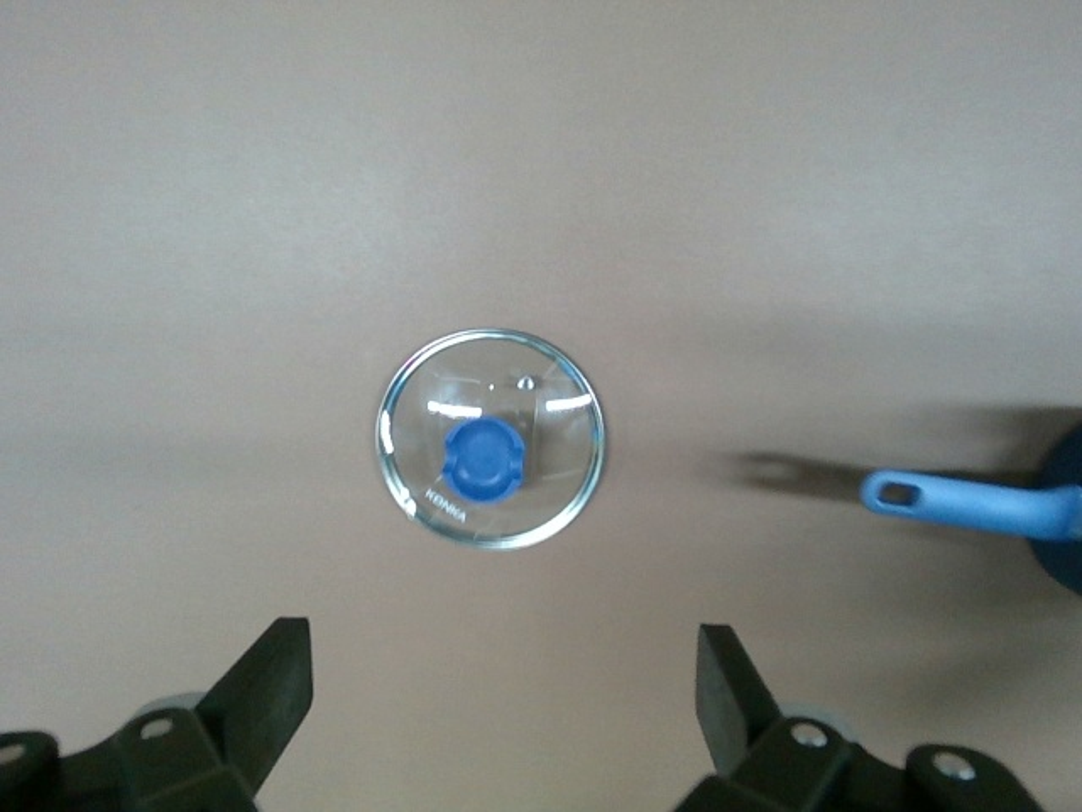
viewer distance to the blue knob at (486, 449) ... 45 cm
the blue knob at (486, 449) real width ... 5 cm
